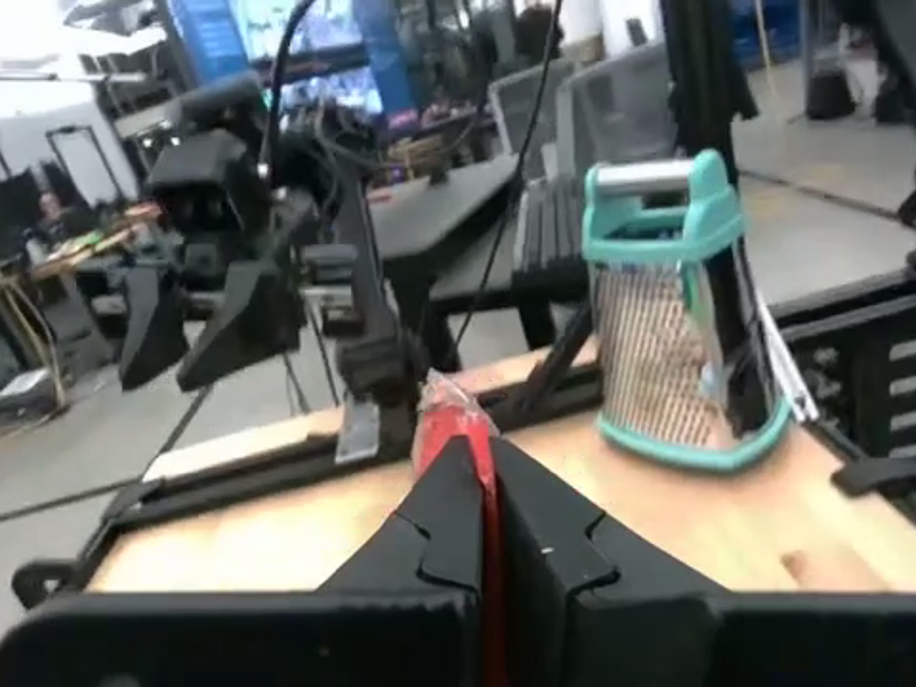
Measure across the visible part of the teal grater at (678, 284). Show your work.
Real size ≈ 24.7 cm
Edges: (663, 162), (701, 467)
Apparent size = √((701 - 663)² + (467 - 162)²) = 307 px
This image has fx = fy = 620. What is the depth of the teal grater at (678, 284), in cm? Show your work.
Distance from the camera = focal length · real size / apparent size = 620 · 24.7 / 307 = 49.9 cm
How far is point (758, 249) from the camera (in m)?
2.68
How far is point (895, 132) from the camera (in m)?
3.52
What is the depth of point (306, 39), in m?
1.16
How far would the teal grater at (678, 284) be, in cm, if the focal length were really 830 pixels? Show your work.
Distance from the camera = focal length · real size / apparent size = 830 · 24.7 / 307 = 66.8 cm
